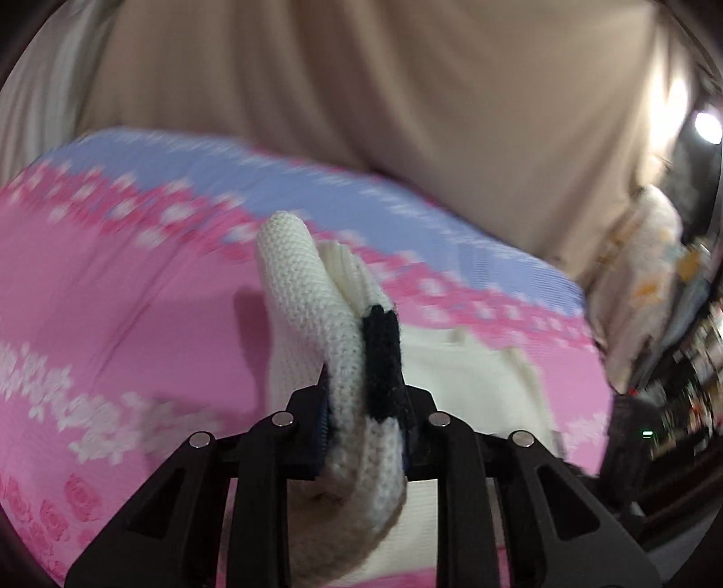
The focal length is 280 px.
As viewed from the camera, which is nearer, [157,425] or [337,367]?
[337,367]

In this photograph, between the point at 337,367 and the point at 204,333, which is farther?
the point at 204,333

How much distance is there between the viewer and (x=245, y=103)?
0.455 metres

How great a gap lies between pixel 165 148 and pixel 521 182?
75.3 centimetres

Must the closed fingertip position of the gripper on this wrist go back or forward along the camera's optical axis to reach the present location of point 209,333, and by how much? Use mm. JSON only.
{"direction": "forward", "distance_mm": 95}

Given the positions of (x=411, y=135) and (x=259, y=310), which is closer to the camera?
(x=259, y=310)

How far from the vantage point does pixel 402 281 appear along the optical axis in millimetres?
397

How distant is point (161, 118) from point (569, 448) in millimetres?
1040

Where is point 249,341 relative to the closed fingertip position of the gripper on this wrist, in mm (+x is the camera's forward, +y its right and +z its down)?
(109, -101, 8)

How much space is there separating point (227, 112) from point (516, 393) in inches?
29.09

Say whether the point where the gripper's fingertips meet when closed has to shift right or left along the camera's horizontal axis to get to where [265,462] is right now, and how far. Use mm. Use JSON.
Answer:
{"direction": "left", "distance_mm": 22}

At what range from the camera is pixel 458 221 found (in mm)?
637

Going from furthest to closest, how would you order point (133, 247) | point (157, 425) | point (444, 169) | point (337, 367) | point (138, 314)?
point (444, 169) > point (133, 247) > point (138, 314) > point (157, 425) > point (337, 367)

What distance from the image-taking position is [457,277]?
1.547 ft

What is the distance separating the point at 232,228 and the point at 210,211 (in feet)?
0.144

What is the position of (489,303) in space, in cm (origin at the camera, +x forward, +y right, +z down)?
(46.0, 23.3, 1.7)

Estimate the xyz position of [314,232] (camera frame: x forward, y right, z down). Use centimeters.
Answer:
(39.3, -6.6, -8.9)

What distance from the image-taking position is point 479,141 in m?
0.476

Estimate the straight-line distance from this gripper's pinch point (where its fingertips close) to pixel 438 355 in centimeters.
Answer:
20.4

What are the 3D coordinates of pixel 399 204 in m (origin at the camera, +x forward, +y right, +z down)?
(0.524, 0.079, -0.176)

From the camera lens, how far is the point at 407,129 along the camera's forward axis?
469 mm

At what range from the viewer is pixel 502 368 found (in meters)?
0.326

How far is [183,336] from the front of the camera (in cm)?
21.1

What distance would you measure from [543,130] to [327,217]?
1.697 feet

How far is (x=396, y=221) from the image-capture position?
1.604 feet

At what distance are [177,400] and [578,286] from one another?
0.926 meters

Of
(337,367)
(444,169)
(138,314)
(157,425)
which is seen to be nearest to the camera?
(337,367)
